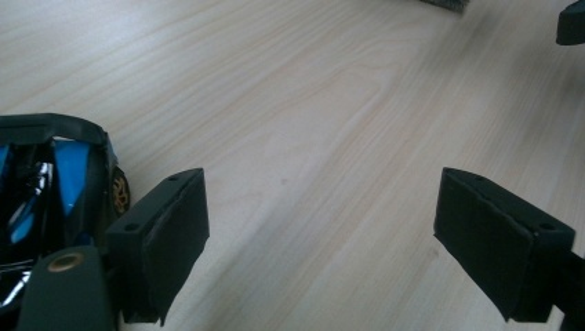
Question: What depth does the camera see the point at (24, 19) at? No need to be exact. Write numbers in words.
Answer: One hundred ninety-one millimetres.

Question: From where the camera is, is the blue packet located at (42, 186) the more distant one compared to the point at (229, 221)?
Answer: No.

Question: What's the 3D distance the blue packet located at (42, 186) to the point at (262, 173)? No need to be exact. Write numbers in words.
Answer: Ninety-four millimetres.

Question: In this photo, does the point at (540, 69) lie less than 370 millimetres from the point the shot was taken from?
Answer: Yes.

